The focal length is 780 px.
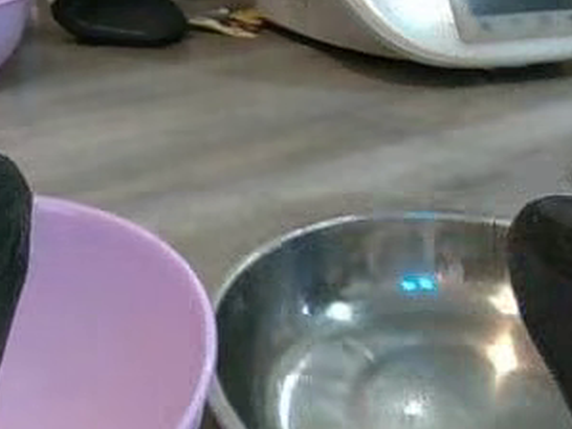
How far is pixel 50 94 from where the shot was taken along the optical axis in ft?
1.648

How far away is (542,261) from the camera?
10.1 cm

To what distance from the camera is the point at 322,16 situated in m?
0.562

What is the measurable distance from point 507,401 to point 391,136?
233 millimetres

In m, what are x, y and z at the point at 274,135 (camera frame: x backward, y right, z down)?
(-0.446, -0.007, -0.046)

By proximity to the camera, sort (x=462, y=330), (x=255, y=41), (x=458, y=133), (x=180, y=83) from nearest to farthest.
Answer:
(x=462, y=330) < (x=458, y=133) < (x=180, y=83) < (x=255, y=41)

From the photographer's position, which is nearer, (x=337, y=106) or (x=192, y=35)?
(x=337, y=106)

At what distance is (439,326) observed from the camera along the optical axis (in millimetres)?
259

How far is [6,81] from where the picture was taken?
20.75 inches

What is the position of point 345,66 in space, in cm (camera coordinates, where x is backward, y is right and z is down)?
(-58.3, 4.4, -11.2)

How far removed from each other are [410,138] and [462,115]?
5.8cm

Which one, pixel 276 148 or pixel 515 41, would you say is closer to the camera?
pixel 276 148

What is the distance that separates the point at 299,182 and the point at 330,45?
279 mm

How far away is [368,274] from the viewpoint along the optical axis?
0.870ft

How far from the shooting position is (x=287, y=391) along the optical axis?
8.76 inches

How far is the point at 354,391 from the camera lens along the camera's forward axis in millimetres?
231

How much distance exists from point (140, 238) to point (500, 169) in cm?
25.9
